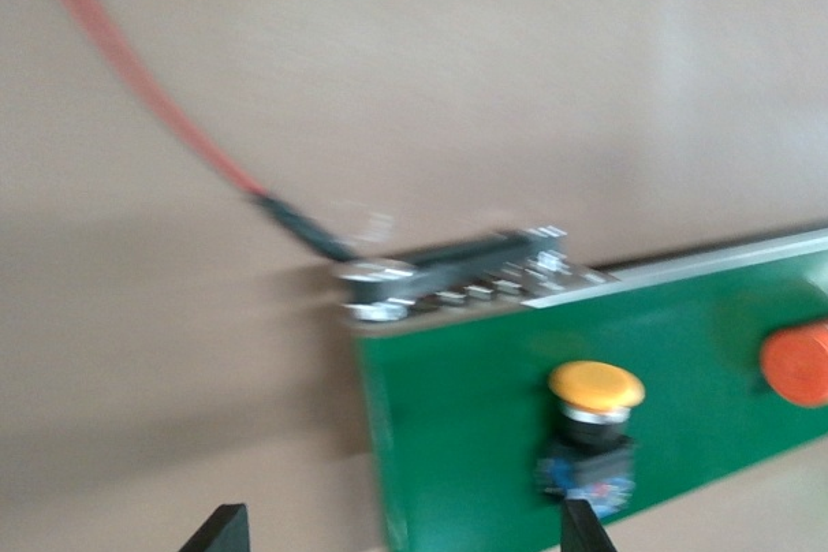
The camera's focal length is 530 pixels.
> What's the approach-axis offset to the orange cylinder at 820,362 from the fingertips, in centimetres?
14.9 cm more.
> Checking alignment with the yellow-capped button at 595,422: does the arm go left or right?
Should be right.
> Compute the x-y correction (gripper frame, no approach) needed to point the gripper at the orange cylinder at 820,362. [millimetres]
It's 234 mm right and 20 mm up in the gripper's frame.
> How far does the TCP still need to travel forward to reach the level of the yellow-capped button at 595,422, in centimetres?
Approx. 10.3 cm.
